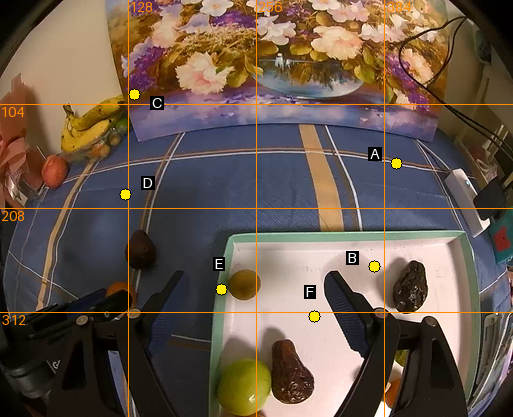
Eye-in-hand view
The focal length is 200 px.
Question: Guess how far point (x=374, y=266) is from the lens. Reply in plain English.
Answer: Around 0.16 meters.

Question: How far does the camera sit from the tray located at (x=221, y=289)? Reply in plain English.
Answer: 0.15 meters.

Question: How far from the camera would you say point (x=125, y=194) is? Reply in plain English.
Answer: I'd say 0.24 meters.

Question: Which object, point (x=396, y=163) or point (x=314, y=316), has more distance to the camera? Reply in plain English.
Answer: My answer is point (x=396, y=163).

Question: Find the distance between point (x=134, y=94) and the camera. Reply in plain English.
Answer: Estimated at 0.23 meters.

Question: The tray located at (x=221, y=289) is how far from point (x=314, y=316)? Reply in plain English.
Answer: The distance is about 0.08 meters.

